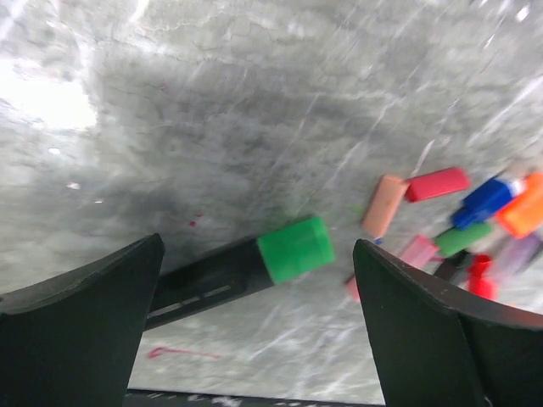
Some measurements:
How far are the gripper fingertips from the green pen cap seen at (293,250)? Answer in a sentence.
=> The green pen cap seen at (293,250) sits 19 millimetres from the gripper's fingertips.
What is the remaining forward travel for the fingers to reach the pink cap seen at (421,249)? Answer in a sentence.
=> Only counting the approach direction, the pink cap seen at (421,249) is forward of the fingertip plane by 19 millimetres.
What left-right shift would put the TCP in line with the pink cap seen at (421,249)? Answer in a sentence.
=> Laterally, the pink cap seen at (421,249) lies away from the gripper tips by 90 millimetres right.
